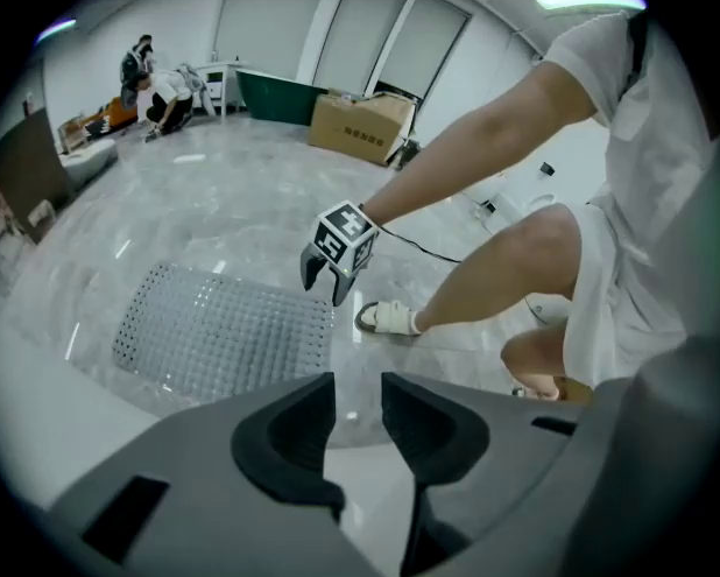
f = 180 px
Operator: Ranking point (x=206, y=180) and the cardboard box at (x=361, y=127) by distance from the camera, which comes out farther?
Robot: It would be the cardboard box at (x=361, y=127).
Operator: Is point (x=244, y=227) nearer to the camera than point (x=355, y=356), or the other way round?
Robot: That's point (x=355, y=356).
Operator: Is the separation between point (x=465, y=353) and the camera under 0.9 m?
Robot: yes
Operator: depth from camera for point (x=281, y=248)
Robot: It's roughly 0.63 m from the lens.
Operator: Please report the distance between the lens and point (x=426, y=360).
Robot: I'd say 0.59 m.
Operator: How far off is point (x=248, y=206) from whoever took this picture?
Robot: Somewhere near 0.69 m.
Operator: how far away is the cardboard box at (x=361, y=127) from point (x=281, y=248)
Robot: Roughly 1.37 m.
